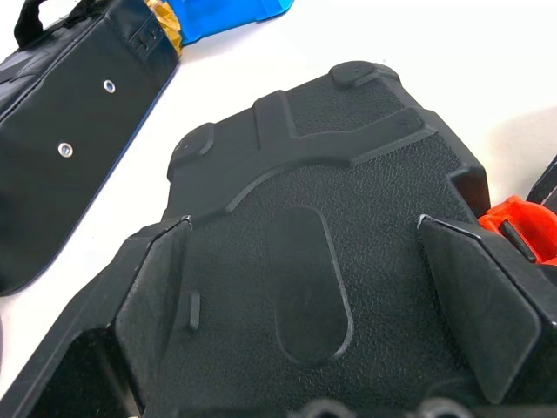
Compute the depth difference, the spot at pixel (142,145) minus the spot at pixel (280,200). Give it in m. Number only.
0.188
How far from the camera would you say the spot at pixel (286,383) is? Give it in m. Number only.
0.091
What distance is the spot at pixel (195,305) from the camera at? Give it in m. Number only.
0.119
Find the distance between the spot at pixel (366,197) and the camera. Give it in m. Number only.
0.118
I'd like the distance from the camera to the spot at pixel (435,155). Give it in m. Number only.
0.117
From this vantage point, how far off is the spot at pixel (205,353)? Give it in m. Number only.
0.107
